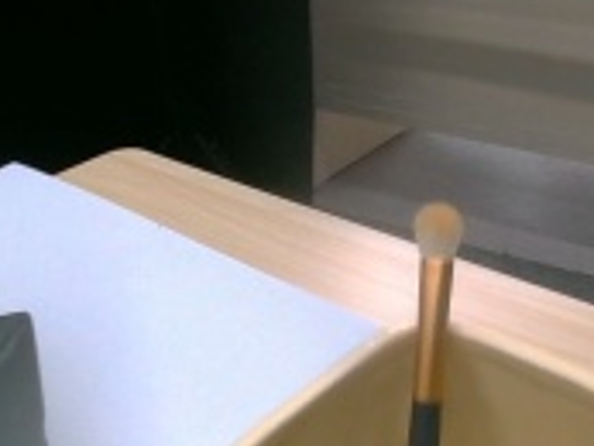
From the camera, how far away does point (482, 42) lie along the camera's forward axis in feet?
4.858

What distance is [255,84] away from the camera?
141.9 centimetres

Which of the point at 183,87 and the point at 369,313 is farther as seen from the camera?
the point at 183,87

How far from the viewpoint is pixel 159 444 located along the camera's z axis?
315mm

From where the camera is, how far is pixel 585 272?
5.214 ft

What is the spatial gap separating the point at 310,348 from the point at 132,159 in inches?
13.29

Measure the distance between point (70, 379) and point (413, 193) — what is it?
161.4 cm

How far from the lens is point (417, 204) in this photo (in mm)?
1877

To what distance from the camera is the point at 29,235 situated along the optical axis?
1.627 ft

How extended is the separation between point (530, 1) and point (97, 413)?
4.141 ft

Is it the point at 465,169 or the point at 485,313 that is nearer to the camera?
the point at 485,313

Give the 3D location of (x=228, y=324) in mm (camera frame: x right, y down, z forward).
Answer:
(-35, 53, 386)

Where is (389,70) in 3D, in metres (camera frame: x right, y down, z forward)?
(0.204, -0.330, 1.655)

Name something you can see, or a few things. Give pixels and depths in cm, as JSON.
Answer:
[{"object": "gold-banded brush", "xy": [427, 379], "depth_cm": 17.7}]

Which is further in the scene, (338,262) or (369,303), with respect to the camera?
(338,262)

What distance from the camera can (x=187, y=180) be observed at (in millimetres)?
597

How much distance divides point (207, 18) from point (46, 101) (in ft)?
1.080

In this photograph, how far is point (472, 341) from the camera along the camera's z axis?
0.183m
